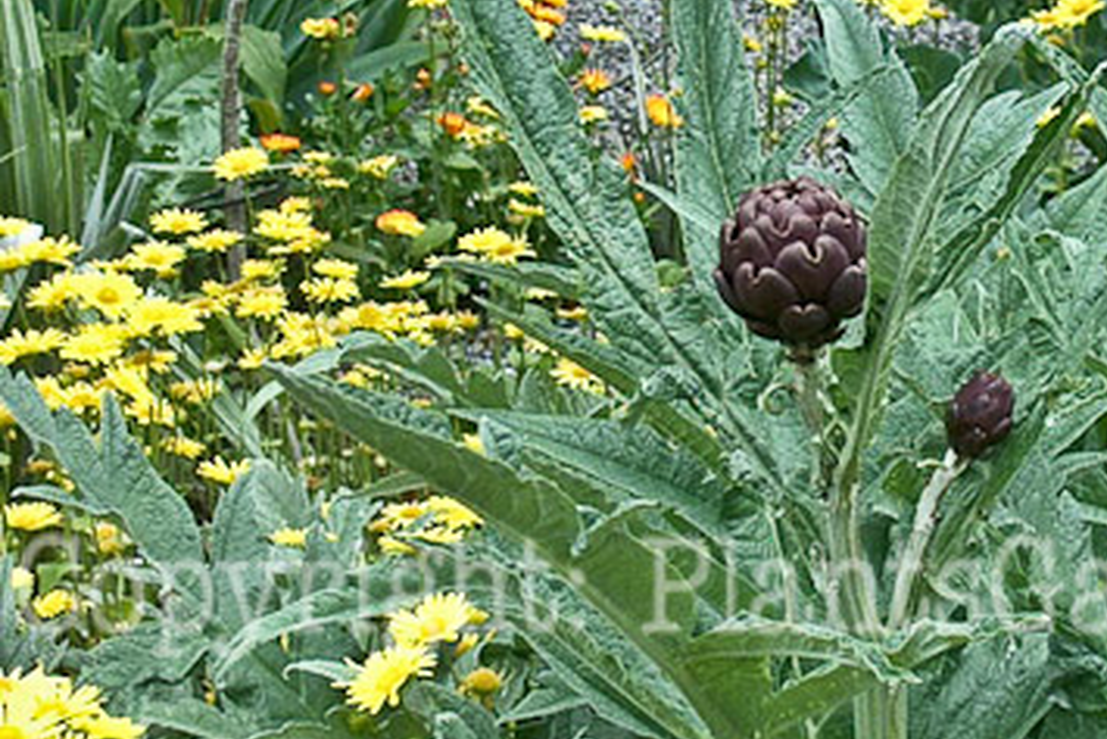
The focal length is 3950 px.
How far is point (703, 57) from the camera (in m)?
1.836
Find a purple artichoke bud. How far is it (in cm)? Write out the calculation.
Position in the image: (793, 263)
Edges: (787, 179), (802, 353)
Span in the image = sqrt((802 - 787)^2 + (353 - 179)^2) = 175 px
Actual span: about 7.3 cm
Distance from the camera = focal length * actual span / span in the image = 3950 * 7.3 / 175 = 164.8 cm
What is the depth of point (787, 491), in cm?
176.7
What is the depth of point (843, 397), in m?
1.767
